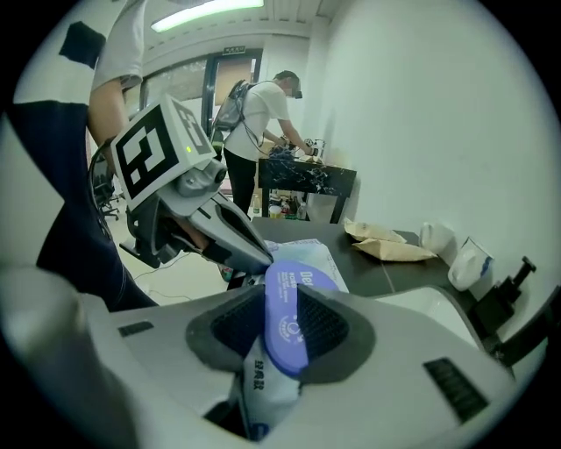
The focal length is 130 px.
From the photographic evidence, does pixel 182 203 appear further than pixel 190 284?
No

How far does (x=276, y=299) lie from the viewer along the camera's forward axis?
0.11 metres

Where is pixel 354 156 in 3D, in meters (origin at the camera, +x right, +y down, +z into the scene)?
(0.413, -0.374, 0.642)

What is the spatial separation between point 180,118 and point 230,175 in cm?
94.7

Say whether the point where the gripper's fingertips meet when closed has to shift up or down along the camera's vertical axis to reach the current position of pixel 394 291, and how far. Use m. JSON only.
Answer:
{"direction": "down", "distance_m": 0.046}

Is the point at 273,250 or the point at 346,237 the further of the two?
the point at 346,237

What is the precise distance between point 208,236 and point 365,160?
0.73 metres

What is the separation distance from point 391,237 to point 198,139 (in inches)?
13.55

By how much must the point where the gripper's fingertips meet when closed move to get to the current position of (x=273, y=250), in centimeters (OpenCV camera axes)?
(-0.4, -1.8, 6.0)

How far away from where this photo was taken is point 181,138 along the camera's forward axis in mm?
63

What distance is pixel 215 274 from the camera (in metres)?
0.94

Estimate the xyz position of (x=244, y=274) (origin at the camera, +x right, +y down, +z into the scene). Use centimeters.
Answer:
(-3.9, 5.7, 13.5)

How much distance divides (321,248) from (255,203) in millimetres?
1618

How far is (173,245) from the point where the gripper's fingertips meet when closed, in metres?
0.10

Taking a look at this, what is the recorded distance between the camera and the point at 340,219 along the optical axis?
766 millimetres

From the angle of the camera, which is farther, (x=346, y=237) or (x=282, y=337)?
(x=346, y=237)

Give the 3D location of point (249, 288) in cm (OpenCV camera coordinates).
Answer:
(-2.6, 5.3, 9.8)

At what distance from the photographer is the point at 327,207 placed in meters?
0.95

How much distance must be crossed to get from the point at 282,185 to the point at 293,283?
1.884 ft

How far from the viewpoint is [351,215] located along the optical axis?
66.9 centimetres

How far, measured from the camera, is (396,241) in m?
0.22

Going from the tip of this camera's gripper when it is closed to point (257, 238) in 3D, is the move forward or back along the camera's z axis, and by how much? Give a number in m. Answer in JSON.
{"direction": "forward", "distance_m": 0.050}

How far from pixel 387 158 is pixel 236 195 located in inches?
38.67

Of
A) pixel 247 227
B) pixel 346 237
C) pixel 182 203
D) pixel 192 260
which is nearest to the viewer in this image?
pixel 182 203

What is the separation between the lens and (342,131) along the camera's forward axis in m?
0.77

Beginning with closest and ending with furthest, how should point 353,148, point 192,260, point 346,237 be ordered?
point 346,237, point 353,148, point 192,260

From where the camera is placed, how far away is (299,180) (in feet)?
2.06
